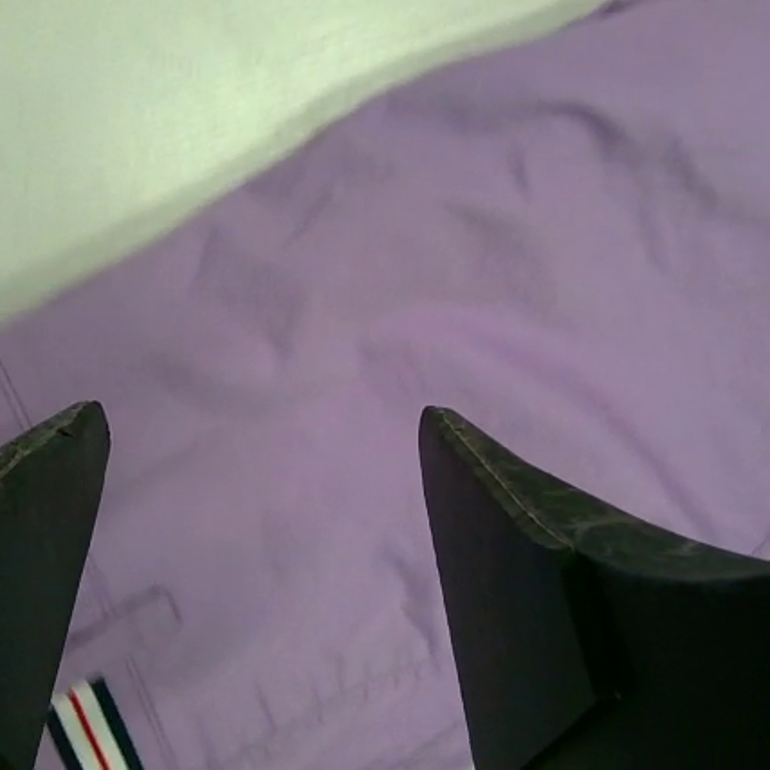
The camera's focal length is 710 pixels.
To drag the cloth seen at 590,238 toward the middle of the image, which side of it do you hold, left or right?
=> left
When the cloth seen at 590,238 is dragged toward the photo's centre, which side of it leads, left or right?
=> left
